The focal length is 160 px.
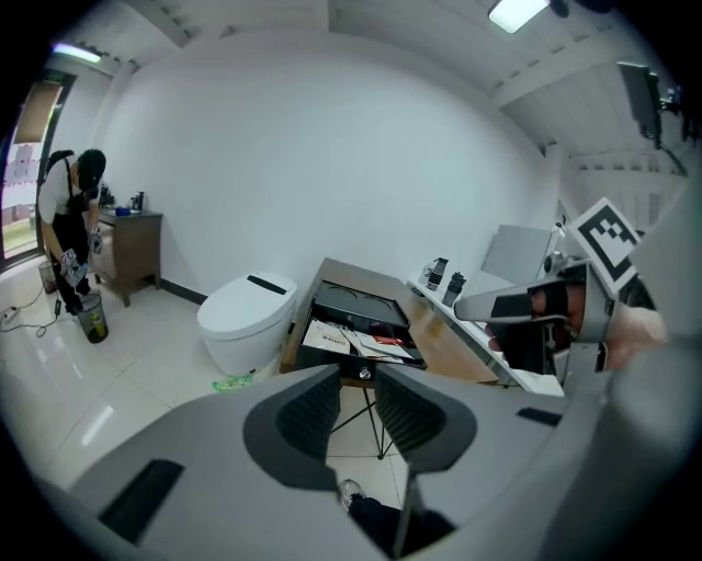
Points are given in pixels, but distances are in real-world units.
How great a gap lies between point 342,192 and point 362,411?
119.4 centimetres

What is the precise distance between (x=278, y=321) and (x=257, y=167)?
1.052 meters

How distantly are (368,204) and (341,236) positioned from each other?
283mm

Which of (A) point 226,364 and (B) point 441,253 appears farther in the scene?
(B) point 441,253

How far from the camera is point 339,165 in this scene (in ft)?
3.175

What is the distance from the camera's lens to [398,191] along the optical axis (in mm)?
1042

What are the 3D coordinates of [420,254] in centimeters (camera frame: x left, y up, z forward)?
(-50.3, 21.2, 119.4)

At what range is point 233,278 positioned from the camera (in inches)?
45.34

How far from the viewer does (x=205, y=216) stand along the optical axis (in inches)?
38.36

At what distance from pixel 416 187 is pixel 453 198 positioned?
0.319 m

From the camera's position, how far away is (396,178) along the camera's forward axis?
101.3 centimetres

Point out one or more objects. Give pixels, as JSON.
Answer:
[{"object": "person", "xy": [69, 226]}]

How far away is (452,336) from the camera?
1.836ft

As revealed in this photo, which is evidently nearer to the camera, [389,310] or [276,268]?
[389,310]

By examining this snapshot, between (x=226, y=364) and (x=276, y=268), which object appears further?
(x=276, y=268)

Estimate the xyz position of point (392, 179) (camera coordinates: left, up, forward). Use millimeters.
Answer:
(-261, 712, 1014)

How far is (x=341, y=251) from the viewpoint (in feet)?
3.774

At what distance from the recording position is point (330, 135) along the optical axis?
0.893 meters
